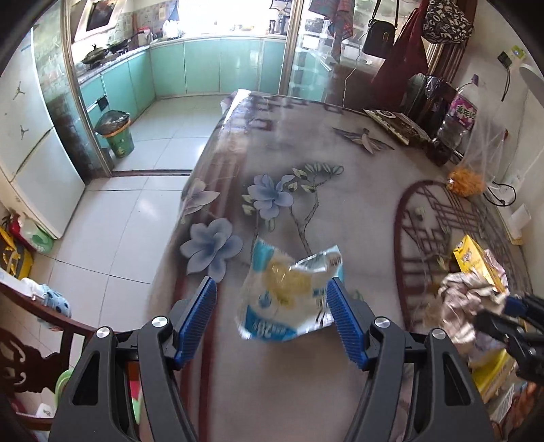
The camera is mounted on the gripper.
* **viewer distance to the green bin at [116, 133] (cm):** 111.4
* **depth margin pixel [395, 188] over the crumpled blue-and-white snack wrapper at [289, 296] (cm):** 11.3
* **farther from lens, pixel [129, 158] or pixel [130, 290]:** pixel [129, 158]
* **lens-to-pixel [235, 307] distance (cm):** 16.6
